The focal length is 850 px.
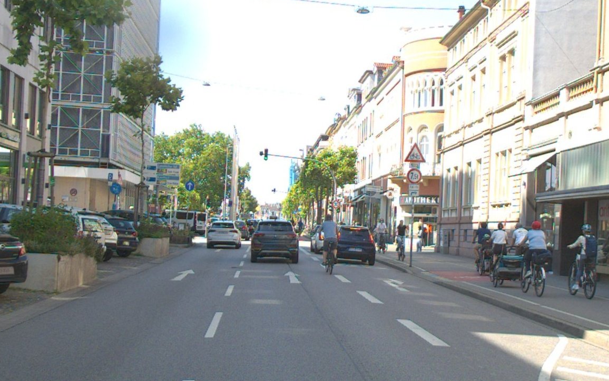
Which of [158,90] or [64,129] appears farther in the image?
[64,129]

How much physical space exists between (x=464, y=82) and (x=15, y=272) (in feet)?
115

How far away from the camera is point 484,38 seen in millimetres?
42200

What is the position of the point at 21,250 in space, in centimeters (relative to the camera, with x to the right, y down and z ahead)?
(-491, 99, 1484)

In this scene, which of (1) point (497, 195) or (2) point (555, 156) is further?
(1) point (497, 195)

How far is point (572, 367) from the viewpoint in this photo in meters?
10.1

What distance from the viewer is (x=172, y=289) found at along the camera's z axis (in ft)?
60.9

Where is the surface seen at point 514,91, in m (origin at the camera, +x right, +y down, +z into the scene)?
(9.12, -4.08, 36.81)

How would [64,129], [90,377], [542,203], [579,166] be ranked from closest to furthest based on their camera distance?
[90,377]
[579,166]
[542,203]
[64,129]

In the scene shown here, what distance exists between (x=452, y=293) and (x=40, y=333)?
41.4 feet

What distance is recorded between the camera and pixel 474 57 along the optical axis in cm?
4423

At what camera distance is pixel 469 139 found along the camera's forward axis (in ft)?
145

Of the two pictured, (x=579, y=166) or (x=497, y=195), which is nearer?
(x=579, y=166)

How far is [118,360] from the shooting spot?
9.37m

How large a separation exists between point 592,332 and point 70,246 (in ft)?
34.6

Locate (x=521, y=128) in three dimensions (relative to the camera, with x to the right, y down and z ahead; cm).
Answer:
(904, -246, 3529)

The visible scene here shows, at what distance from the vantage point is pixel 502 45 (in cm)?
3916

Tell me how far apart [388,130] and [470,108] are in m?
29.1

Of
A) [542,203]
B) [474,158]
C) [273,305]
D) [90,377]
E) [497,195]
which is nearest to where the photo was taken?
[90,377]

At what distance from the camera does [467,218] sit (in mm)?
44171

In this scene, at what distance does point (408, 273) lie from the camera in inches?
1163

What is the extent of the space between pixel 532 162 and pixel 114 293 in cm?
1991

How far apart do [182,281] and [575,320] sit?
32.9ft
